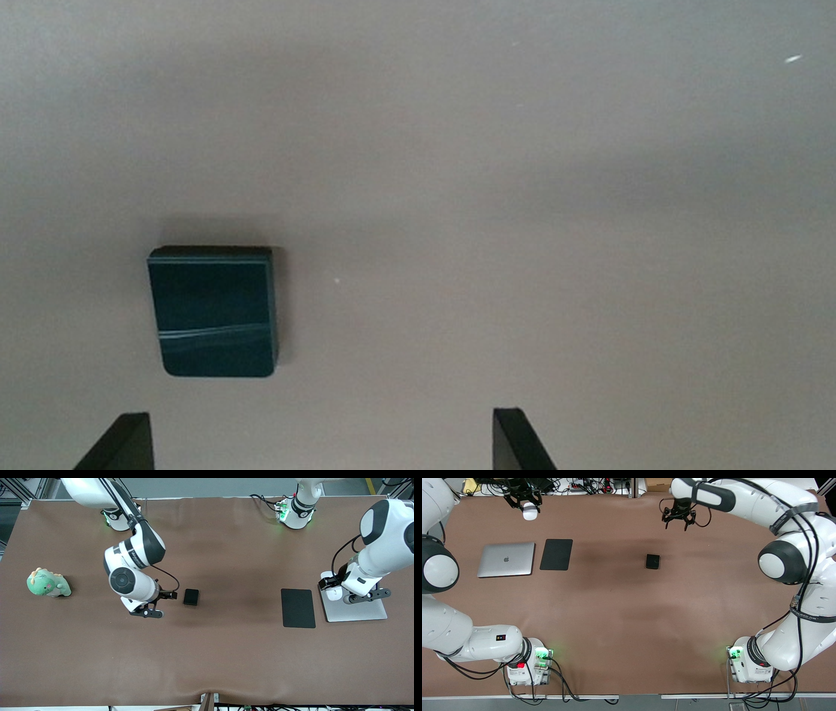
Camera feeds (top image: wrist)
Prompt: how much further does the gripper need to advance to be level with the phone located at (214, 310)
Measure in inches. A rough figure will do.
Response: 7 inches

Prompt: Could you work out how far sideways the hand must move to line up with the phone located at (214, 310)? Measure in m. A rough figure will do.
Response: left: 0.07 metres

